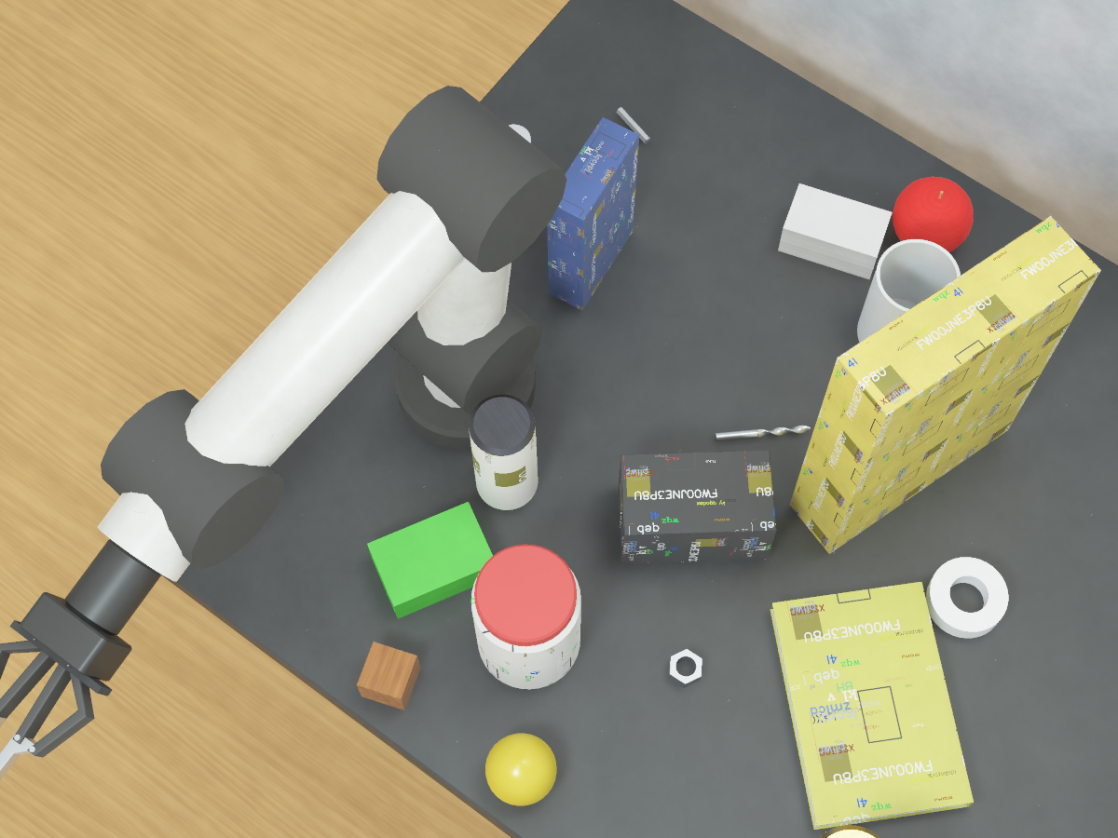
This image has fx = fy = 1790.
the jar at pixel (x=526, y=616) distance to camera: 4.5 feet
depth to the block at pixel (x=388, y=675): 4.7 feet
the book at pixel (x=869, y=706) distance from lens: 4.8 feet
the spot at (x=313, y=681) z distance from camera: 4.9 feet
